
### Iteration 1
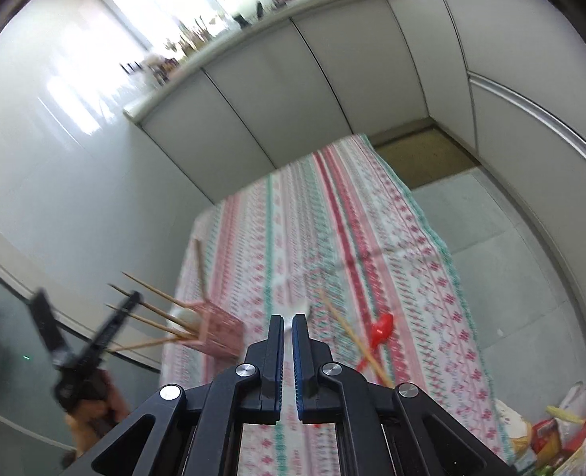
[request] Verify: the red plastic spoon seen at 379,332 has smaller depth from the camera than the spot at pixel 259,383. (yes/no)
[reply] no

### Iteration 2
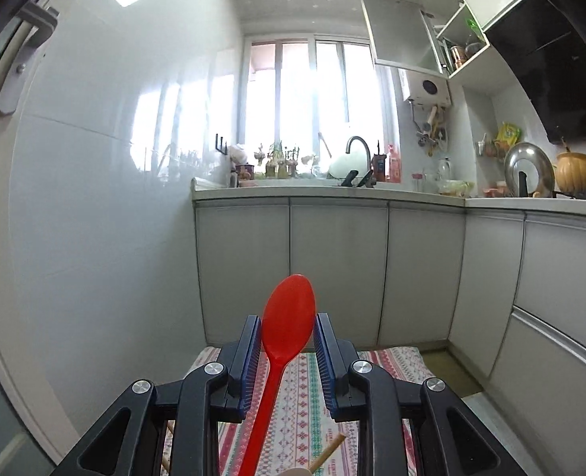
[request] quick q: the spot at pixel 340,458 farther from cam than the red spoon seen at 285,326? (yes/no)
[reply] yes
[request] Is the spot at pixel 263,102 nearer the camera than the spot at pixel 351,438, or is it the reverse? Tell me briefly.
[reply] The spot at pixel 351,438.
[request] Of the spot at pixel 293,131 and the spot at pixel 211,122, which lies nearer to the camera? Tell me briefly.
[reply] Looks like the spot at pixel 211,122.
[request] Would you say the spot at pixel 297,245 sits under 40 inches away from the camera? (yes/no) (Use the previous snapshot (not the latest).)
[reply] yes
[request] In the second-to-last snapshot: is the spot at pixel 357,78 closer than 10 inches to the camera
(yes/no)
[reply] no
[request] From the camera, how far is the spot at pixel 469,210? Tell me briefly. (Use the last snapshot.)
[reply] Close to 35.8 inches.
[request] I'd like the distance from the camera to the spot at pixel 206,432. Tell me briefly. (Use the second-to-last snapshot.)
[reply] Around 1.8 inches.
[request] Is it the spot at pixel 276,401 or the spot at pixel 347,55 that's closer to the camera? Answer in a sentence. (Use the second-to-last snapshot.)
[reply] The spot at pixel 276,401 is nearer the lens.
